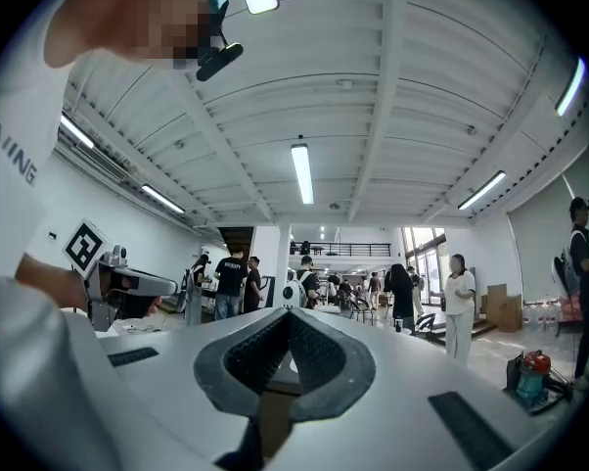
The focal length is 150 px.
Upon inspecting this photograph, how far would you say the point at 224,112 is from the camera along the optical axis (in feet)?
4.20

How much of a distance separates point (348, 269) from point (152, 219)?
636.2cm

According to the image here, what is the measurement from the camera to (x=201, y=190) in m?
2.79

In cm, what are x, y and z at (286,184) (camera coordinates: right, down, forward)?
(-14.5, -91.0, 256.6)

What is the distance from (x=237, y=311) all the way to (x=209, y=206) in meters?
2.31

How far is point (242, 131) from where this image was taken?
5.083ft

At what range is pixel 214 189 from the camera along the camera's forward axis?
2757 millimetres

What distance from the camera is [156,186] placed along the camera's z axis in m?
2.52

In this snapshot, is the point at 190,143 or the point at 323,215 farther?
the point at 323,215

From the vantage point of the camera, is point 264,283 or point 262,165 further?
point 264,283

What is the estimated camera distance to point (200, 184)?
2.60 m

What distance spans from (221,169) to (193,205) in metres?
1.71

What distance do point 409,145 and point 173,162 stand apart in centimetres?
355.6

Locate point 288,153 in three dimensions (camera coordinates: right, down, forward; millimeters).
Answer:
(-81, -1128, 1883)

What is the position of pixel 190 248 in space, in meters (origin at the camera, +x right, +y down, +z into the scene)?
(-3.623, 0.442, 4.497)

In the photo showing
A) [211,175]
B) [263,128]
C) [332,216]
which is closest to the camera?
[263,128]

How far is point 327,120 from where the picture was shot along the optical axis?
1385mm

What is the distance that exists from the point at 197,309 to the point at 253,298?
48.66 inches

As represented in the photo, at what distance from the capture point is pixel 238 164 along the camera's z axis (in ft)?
6.71

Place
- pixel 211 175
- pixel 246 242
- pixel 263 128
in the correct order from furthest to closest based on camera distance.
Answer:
pixel 246 242 > pixel 211 175 > pixel 263 128

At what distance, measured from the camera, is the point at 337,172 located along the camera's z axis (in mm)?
2173

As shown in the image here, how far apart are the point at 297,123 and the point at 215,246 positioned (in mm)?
4696
